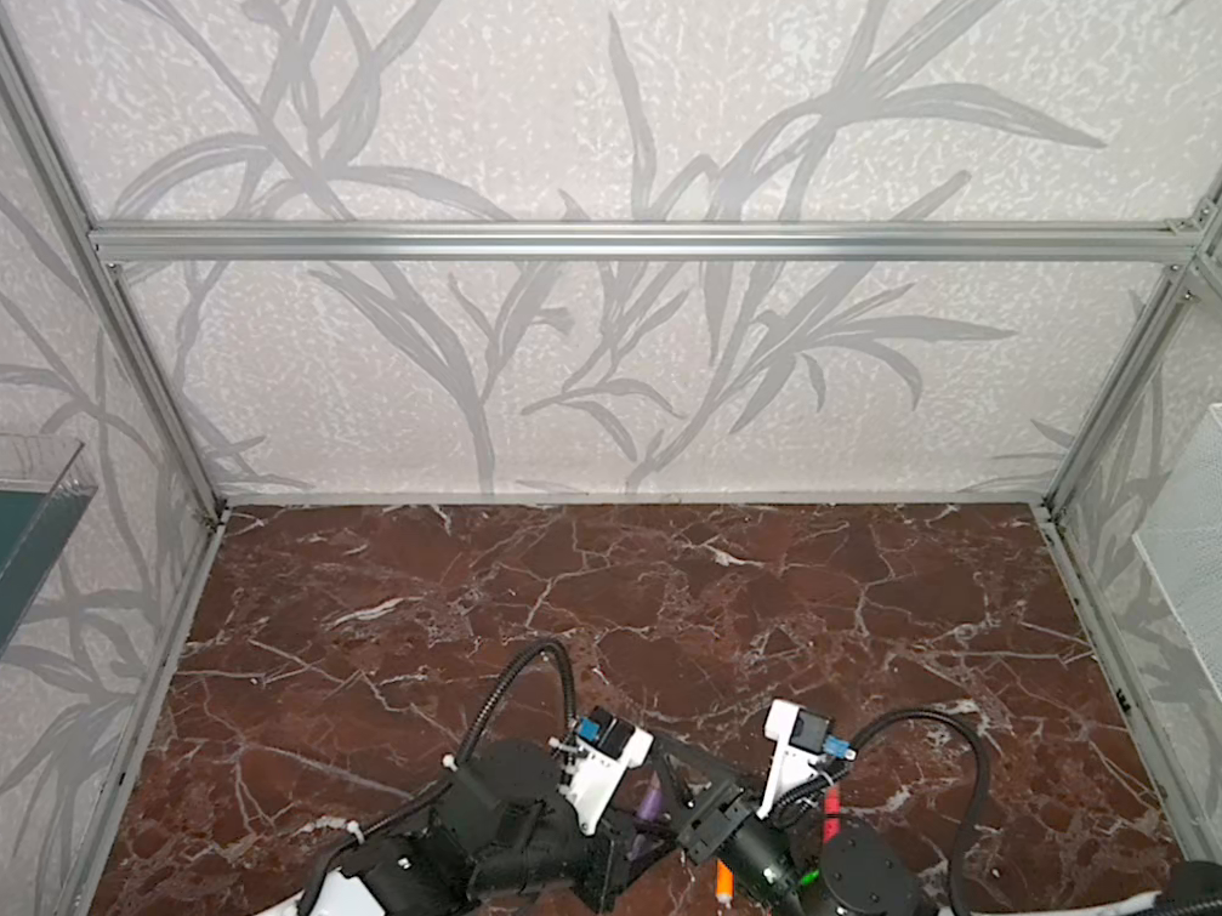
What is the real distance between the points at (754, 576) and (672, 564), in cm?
10.6
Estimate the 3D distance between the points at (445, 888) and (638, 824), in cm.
19.0
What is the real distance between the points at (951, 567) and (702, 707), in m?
0.41
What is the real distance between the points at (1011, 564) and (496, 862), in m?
0.84
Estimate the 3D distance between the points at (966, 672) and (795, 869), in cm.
50.4
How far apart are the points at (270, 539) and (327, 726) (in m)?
0.32
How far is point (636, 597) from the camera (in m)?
1.14
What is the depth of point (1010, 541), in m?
1.20
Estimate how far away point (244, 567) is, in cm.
116.7
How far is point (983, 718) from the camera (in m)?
1.02
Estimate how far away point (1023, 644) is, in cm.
109.1
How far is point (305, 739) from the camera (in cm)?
100.4
